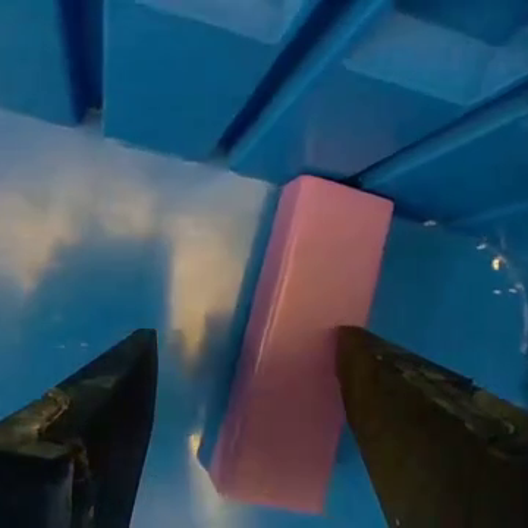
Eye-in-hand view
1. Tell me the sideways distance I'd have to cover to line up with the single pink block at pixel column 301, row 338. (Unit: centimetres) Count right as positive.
1.0
